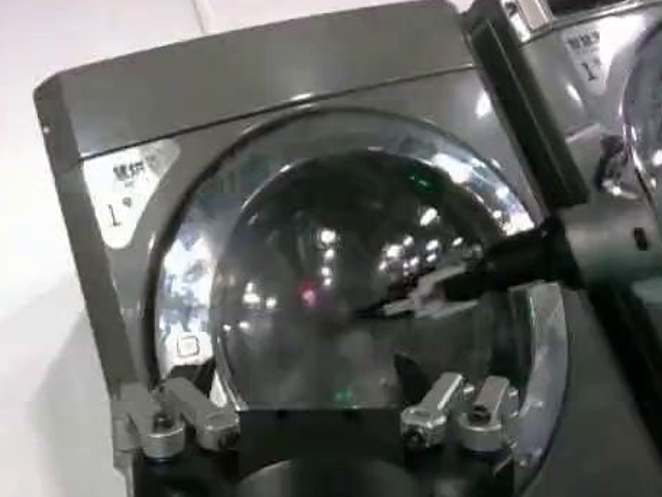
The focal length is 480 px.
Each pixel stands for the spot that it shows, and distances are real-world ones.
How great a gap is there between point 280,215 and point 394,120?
22.2cm

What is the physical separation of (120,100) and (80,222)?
177 millimetres

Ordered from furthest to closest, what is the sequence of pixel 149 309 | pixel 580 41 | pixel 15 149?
pixel 15 149 > pixel 580 41 > pixel 149 309

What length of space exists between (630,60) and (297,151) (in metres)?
0.688

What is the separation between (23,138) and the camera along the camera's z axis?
1.352 meters

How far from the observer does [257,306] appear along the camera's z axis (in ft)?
2.056

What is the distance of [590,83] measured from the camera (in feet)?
2.954

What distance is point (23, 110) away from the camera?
1374mm

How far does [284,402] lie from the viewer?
0.611 metres

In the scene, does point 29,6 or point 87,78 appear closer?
point 87,78

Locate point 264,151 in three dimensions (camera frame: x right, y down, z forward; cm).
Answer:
(-9.2, -13.1, 64.6)

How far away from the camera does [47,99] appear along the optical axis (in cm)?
62.3

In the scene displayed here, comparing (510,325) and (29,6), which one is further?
(29,6)

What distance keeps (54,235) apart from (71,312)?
0.231m

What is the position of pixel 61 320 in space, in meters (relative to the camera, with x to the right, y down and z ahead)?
(-0.745, 0.200, 1.253)

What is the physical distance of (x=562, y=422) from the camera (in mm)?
717

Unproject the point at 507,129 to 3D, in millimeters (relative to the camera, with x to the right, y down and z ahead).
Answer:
(289, -195, 819)

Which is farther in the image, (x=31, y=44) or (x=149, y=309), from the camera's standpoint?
(x=31, y=44)

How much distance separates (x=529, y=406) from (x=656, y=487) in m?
0.244

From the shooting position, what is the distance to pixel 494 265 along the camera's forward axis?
440 millimetres

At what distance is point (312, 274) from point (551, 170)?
0.501 meters

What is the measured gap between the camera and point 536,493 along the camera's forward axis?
682mm

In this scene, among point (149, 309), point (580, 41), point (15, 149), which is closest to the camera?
point (149, 309)
